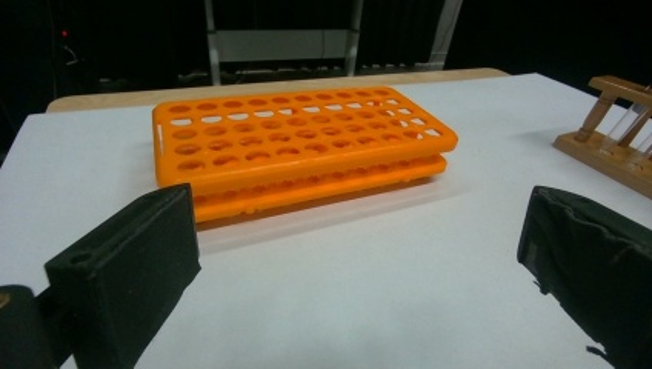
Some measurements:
Input: Roughly how long would you say the orange rack at (300, 142) is? Tell me briefly.
Output: Around 240 mm, longest side.
Input: What's the straight distance from the orange rack at (300, 142) over to the wooden rack at (614, 154)? Tell me briefly.
Output: ~358 mm
Input: Could you figure out which of the orange rack at (300, 142) and the wooden rack at (614, 154) is farther away? Tell me briefly.
Output: I think the wooden rack.
